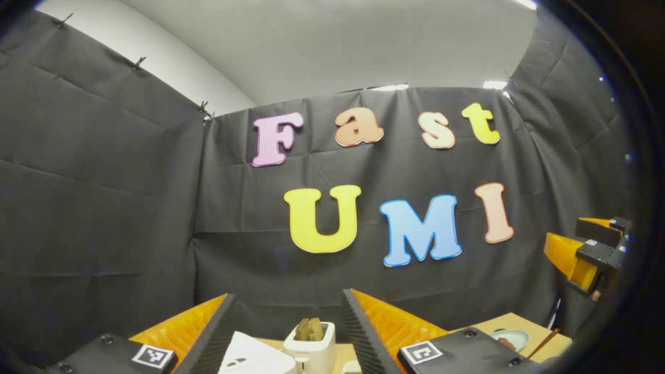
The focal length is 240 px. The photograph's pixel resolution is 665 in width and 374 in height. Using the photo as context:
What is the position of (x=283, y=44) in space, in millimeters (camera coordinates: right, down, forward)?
(-416, -1688, 1954)

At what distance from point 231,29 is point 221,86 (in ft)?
2.78

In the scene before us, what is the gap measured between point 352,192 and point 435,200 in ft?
1.26

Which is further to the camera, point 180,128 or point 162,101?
point 180,128

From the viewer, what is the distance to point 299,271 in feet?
3.15

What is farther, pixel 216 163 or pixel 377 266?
pixel 216 163

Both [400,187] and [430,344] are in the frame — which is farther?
[400,187]

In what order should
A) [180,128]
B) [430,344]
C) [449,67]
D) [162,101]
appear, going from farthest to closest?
[449,67] → [180,128] → [162,101] → [430,344]

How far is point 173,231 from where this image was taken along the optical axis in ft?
3.07

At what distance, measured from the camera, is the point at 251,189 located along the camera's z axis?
3.702 feet

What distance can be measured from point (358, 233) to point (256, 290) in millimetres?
560

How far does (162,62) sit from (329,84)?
189.5 cm

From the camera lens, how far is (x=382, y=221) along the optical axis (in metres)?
0.99

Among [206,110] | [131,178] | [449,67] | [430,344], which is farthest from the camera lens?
[449,67]

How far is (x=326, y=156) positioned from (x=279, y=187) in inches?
11.44

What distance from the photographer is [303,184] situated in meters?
1.10

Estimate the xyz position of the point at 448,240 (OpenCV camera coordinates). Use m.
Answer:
(0.521, 0.253, 0.912)

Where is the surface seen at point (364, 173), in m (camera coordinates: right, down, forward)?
(0.147, -0.072, 1.064)

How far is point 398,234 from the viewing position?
3.161 feet

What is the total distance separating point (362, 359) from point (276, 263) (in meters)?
0.98

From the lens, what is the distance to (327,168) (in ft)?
3.63

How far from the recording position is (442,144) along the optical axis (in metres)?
1.05

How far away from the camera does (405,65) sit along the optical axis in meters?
2.15
